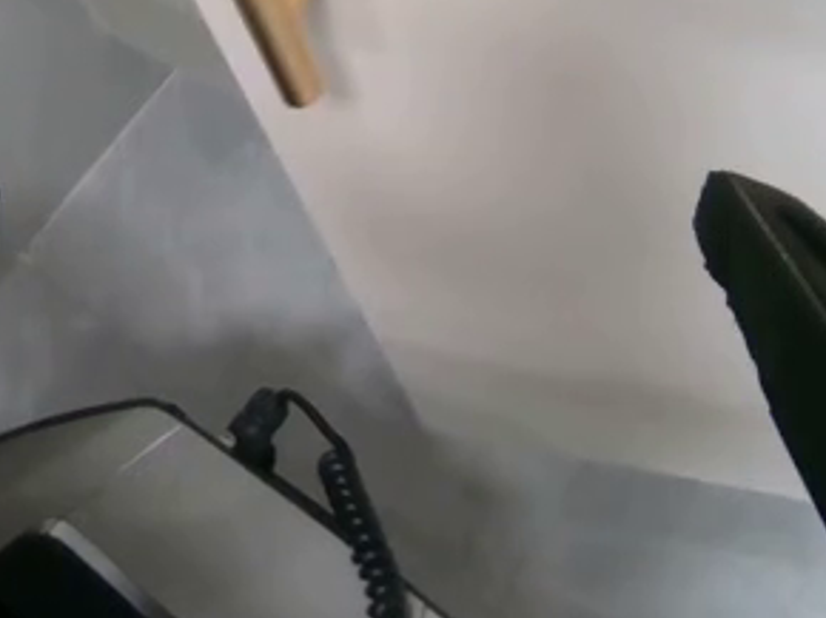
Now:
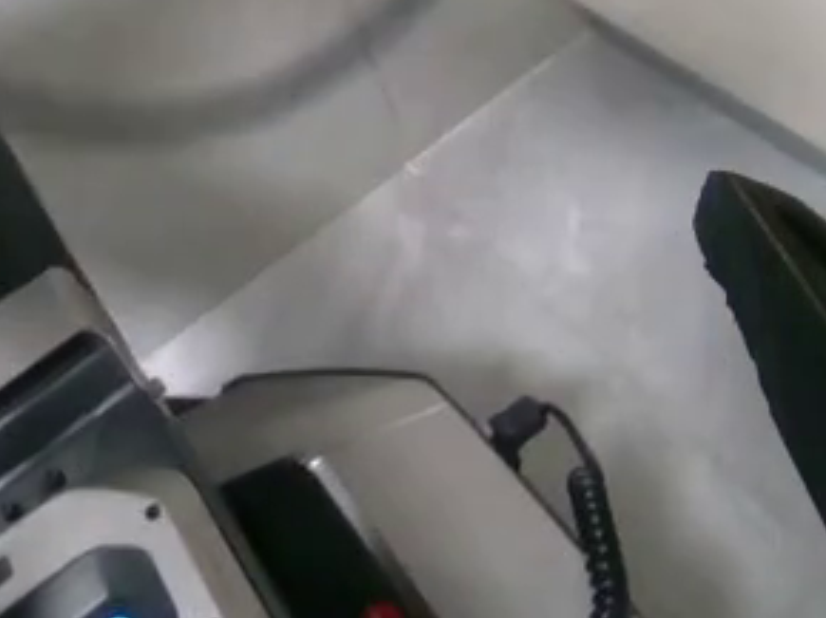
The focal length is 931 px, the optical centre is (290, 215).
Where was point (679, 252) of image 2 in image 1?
[302, 298]
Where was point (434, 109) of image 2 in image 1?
[34, 192]
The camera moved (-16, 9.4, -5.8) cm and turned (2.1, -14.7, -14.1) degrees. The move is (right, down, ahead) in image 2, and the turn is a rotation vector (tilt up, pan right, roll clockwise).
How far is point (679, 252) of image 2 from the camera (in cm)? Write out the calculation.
In image 1: (302, 298)
Lens distortion: small
With the camera's turn undone = (302, 298) rotated by (-2.1, 14.7, 14.1) degrees = (519, 366)
Parallax in x = 519 − 679 = -160 px
Pixels from centre = 519 − 290 = 229 px
Depth = (focal length × move right − pixels from centre × move ahead) ÷ parallax = (931 × (-16) − 229 × (-5.8)) ÷ (-160) = (-14896 − (-1328.2)) ÷ (-160) = -13567.8 ÷ (-160) = 84.8 cm
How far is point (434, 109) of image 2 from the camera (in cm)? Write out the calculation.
In image 1: (34, 192)
Lens distortion: small
With the camera's turn undone = (34, 192) rotated by (-2.1, 14.7, 14.1) degrees = (285, 195)
Parallax in x = 285 − 434 = -149 px
Pixels from centre = 285 − 290 = -5 px
Depth = (focal length × move right − pixels from centre × move ahead) ÷ parallax = (931 × (-16) − (-5) × (-5.8)) ÷ (-149) = (-14896 − 29) ÷ (-149) = -14925 ÷ (-149) = 100.2 cm
